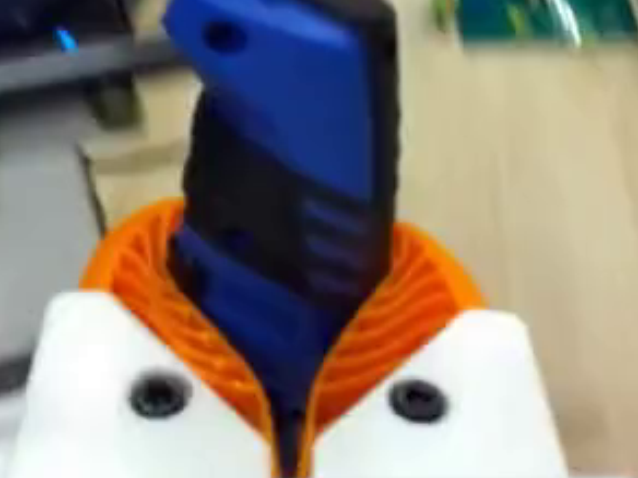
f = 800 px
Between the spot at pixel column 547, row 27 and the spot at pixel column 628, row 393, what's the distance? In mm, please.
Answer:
368 millimeters
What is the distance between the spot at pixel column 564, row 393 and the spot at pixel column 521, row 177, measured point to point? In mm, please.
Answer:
186 millimeters
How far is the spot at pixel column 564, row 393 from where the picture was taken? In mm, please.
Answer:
530 millimeters
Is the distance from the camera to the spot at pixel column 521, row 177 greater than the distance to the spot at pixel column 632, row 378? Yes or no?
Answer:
yes
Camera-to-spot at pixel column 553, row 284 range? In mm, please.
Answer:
582 millimeters
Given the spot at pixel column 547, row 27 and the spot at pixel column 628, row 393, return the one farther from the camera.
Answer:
the spot at pixel column 547, row 27
